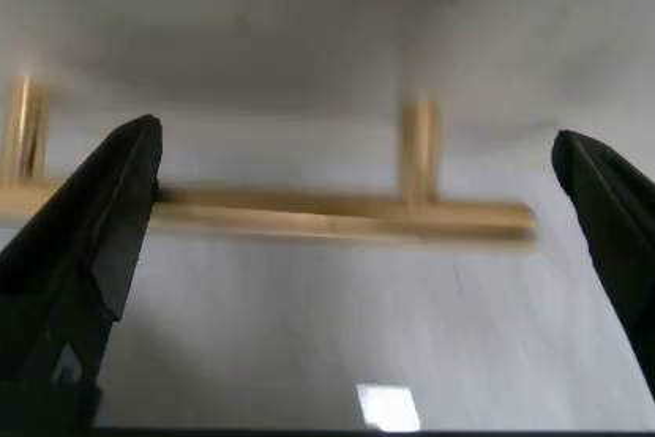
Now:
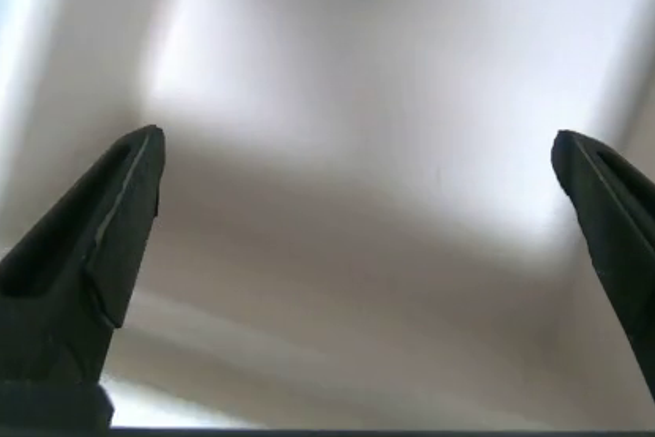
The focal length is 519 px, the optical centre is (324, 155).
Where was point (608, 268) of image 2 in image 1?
on the gripper
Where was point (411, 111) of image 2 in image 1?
out of view
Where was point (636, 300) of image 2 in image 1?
on the gripper
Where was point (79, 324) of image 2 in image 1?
on the gripper
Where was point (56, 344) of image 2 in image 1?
on the gripper
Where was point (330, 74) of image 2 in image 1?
out of view
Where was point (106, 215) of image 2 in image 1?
on the gripper
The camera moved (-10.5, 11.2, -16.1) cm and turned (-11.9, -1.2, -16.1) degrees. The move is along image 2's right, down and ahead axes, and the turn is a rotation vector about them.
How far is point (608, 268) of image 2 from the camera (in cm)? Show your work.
Match in image 1: it moves with the camera, so can't triangulate
Depth: about 10.9 cm
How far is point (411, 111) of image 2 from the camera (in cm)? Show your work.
Match in image 1: out of view, so can't triangulate
Depth: about 35.5 cm
